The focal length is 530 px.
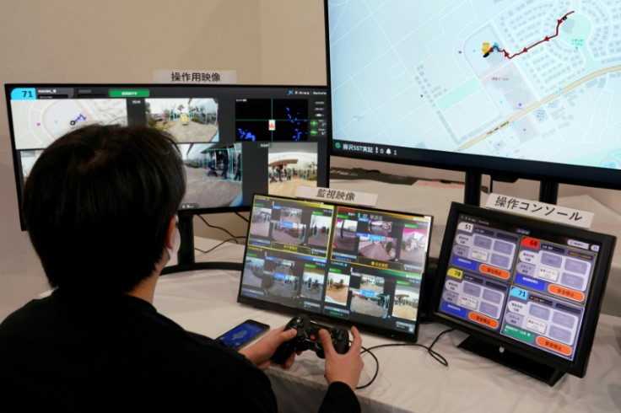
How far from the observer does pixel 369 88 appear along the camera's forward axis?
145cm

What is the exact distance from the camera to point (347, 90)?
150 cm

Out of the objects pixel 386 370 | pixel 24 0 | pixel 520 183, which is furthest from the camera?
pixel 520 183

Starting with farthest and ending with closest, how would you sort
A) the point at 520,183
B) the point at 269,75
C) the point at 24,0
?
the point at 269,75, the point at 520,183, the point at 24,0

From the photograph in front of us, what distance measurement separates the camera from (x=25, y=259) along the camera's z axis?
185cm

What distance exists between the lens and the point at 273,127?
1554mm

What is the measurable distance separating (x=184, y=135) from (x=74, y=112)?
0.97 ft

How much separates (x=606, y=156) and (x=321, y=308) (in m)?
0.73

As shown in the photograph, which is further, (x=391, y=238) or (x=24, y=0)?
(x=24, y=0)

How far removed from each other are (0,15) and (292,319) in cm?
135

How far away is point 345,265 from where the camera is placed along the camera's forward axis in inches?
50.0

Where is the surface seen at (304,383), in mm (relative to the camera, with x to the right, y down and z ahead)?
(-13, 362, 1081)

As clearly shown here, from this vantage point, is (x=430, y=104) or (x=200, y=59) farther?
(x=200, y=59)

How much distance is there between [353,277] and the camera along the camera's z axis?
1263 mm

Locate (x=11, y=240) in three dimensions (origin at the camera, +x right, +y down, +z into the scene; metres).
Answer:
(-1.02, 0.12, 1.80)

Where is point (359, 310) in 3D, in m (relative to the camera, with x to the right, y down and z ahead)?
(0.12, 0.25, 1.25)

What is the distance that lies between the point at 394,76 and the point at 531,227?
0.54 metres

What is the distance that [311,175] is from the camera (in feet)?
5.23

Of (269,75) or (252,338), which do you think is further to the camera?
(269,75)

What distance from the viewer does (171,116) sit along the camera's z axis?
4.89ft

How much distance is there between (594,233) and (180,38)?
1.85 m

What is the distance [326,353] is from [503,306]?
39 cm

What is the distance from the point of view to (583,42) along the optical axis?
1106 millimetres
